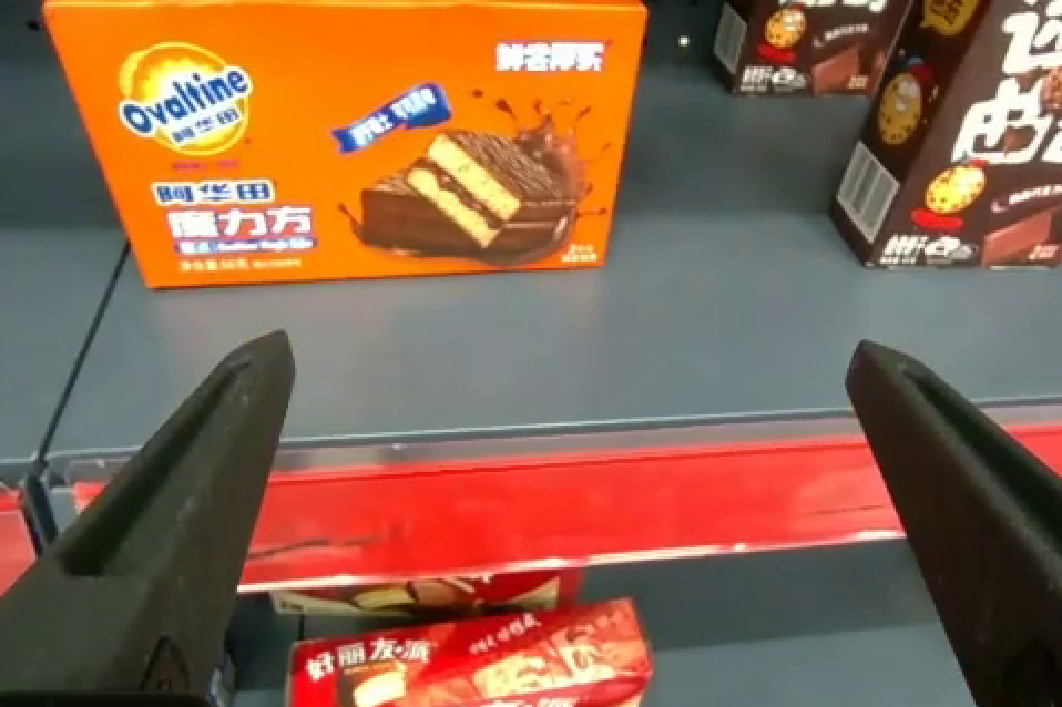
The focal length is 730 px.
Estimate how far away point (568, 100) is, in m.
0.240
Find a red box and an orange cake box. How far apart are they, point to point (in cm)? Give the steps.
Red box: at (480, 688), depth ≈ 50.2 cm
Orange cake box: at (358, 129), depth ≈ 23.6 cm
Difference in the image plane ≈ 29.7 cm
Depth difference = 50.2 - 23.6 = 26.6 cm
Straight-line distance = √(difference in the image plane² + depth difference²) = √(29.7² + 26.6²) = 39.9 cm
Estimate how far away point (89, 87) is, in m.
0.214
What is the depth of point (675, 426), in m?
0.236
